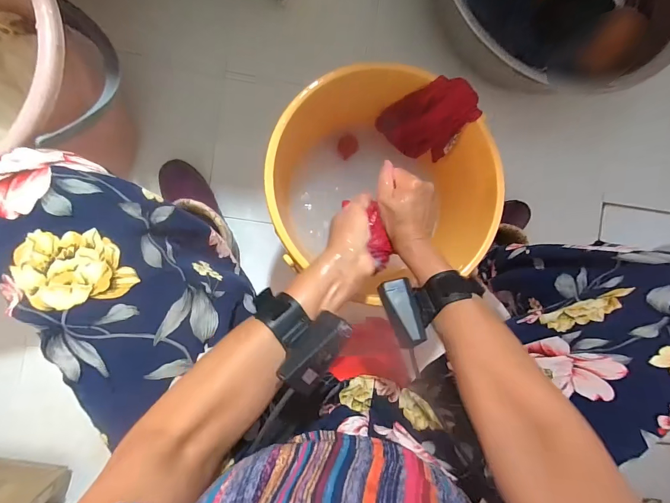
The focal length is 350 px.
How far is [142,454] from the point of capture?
23.3 centimetres

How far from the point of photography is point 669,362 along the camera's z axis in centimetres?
31.8

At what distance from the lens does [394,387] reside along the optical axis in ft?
1.47

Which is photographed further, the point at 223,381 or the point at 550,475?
the point at 223,381

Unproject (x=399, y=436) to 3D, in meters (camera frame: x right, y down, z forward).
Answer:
(0.071, 0.204, 0.382)

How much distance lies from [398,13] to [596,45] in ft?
1.32

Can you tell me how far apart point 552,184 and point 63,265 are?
0.96 m

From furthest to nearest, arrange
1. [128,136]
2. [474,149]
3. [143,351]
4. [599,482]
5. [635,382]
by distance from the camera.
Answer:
[128,136], [474,149], [635,382], [143,351], [599,482]

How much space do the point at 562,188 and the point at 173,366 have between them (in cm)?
90.5

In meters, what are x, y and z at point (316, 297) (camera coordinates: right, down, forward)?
(-0.018, 0.045, 0.339)

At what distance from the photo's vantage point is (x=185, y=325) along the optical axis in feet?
1.02

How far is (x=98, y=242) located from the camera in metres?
0.26

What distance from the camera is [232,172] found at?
0.75 metres

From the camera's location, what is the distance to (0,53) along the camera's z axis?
502 mm

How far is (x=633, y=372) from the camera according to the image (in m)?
0.33

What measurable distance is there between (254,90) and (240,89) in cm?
3.0

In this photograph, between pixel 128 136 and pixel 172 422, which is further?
pixel 128 136

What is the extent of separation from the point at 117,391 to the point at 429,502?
0.856ft

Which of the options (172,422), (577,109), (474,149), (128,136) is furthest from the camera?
(577,109)

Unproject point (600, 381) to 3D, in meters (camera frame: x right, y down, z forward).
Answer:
(0.260, 0.127, 0.338)

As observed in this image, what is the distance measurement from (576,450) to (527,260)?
336mm

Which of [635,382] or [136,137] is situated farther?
[136,137]

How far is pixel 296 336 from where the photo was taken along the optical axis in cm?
30.7
